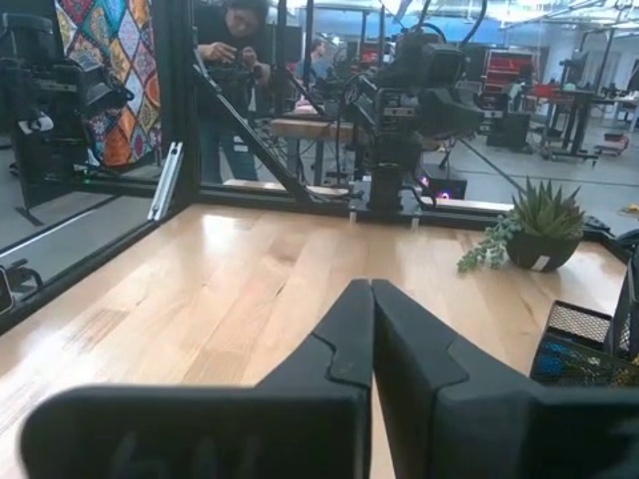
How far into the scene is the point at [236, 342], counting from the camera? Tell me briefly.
The depth of the point at [236, 342] is 0.41m.
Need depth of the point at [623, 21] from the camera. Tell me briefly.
The point at [623, 21] sits 4.03m from the camera.
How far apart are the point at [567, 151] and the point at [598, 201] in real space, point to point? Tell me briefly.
The point at [567, 151] and the point at [598, 201] are 1.08m apart.
